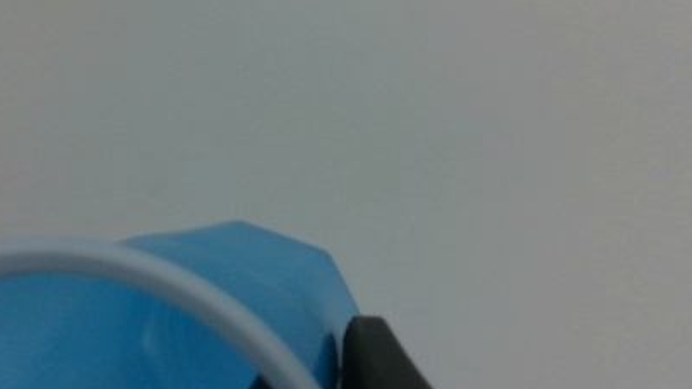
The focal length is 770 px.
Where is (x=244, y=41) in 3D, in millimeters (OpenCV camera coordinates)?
(-39, -59, 294)

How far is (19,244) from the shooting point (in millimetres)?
297

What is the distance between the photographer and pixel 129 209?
0.973 ft

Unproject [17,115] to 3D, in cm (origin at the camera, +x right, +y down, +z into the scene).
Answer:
(-13.1, -3.1, 29.9)

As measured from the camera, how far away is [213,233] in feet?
0.959

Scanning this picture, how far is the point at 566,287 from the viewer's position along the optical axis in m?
0.287

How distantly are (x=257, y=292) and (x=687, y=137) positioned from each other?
16.2 cm

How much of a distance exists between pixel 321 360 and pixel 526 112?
202 millimetres

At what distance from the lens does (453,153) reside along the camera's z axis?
0.290 m

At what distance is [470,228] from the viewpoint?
0.289m

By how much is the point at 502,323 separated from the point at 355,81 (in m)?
0.104

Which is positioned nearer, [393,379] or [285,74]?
[393,379]

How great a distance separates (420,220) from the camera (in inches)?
11.43

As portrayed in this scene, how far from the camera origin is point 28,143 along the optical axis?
29.9 centimetres

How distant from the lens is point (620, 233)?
28.7cm

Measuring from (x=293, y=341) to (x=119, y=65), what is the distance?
21.7 cm

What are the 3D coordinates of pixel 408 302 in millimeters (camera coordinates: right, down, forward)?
(23, 40, 290)

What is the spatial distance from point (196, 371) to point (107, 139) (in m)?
0.147

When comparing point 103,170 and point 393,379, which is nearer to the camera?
point 393,379

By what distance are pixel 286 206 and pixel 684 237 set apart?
0.141 m

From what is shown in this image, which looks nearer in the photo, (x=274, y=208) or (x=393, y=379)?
(x=393, y=379)
